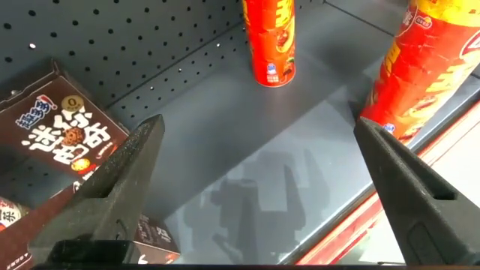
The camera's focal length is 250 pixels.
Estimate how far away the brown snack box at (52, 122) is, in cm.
27.6
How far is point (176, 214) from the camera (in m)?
0.306
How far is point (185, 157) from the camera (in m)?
0.345
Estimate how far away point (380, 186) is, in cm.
10.4
